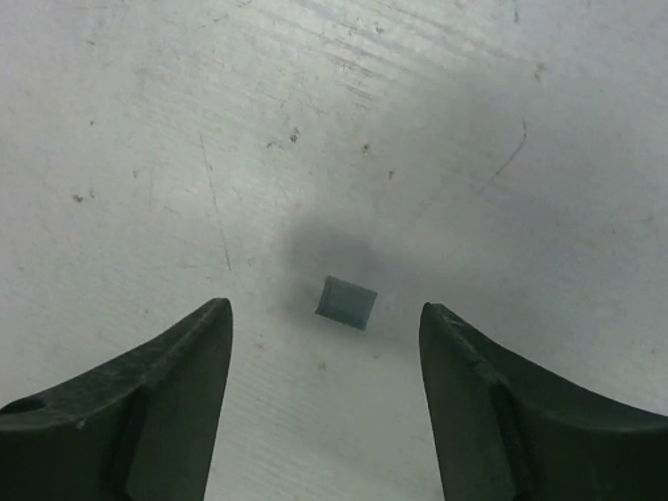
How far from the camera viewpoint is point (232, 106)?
0.564 feet

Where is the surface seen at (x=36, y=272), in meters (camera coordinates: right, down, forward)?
(-0.116, 0.009, 0.202)

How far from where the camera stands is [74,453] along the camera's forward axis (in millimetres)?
60

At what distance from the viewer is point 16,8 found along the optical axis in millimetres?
175

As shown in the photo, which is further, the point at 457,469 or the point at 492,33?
the point at 492,33

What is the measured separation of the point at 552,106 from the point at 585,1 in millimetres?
30

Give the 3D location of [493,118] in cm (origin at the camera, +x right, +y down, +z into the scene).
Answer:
(4.9, -4.0, 15.9)

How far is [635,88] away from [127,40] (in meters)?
0.16

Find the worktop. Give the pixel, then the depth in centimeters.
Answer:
(113, 90), 17.7 centimeters

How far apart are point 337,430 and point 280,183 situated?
0.311 feet

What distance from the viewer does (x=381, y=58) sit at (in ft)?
0.53

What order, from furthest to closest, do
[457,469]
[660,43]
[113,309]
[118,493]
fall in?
1. [113,309]
2. [660,43]
3. [457,469]
4. [118,493]

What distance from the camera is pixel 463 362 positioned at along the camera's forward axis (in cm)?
10.3

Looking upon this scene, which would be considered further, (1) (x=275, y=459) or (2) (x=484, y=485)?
(1) (x=275, y=459)

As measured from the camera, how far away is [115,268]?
195 millimetres

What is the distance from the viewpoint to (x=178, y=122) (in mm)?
176

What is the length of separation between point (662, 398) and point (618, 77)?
4.18 inches

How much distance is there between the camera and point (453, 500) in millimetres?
112
